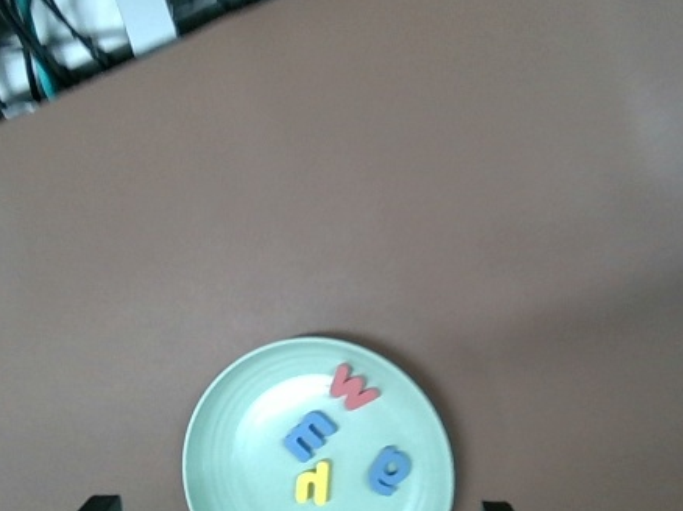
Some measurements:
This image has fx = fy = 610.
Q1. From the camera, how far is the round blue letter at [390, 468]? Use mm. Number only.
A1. 439

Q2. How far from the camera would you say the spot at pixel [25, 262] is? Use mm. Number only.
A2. 501

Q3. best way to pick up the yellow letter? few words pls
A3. pinch it gently by its edges

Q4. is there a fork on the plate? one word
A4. No

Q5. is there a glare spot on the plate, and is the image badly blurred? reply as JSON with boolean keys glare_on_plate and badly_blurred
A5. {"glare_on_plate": true, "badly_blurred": false}

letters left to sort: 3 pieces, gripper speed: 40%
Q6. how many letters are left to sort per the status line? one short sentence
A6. There are 3 pieces left to sort.

